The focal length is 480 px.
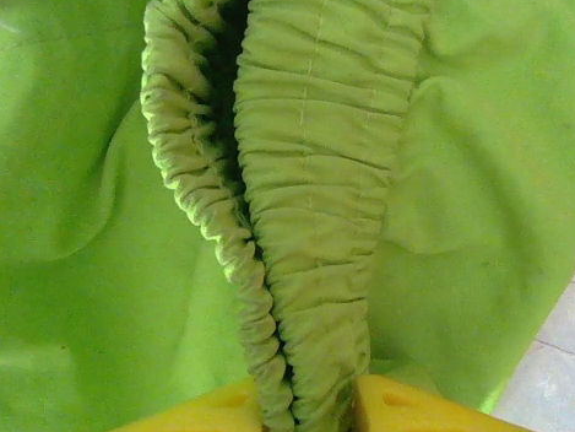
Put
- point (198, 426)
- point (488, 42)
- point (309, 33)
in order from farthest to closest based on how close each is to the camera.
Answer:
1. point (488, 42)
2. point (309, 33)
3. point (198, 426)

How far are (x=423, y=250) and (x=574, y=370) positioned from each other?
0.206 ft

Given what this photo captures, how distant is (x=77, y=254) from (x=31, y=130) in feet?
0.12

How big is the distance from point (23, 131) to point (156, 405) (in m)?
0.08

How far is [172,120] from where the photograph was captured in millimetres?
87

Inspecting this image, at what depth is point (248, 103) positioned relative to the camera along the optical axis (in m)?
0.09

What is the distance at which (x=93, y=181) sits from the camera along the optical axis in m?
0.12

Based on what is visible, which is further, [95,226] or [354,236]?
[95,226]

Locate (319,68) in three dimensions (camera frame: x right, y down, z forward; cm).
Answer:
(0.6, -2.9, 9.4)

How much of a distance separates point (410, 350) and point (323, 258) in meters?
0.05

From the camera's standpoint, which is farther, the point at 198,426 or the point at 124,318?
the point at 124,318

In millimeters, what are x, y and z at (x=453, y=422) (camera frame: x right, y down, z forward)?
(24, 30, 69)

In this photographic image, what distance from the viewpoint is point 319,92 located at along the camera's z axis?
94 mm

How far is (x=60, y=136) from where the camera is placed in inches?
4.42

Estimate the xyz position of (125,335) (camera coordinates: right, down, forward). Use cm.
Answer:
(-4.4, 3.3, 13.4)

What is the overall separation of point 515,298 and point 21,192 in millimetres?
124

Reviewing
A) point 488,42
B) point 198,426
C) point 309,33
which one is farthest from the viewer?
point 488,42

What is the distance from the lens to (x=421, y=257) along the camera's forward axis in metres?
0.12

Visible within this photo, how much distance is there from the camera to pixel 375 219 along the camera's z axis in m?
0.10

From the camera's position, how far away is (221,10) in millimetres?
91

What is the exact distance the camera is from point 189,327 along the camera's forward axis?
137 mm

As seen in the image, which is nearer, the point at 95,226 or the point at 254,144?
the point at 254,144

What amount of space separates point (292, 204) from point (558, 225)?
7.7 centimetres
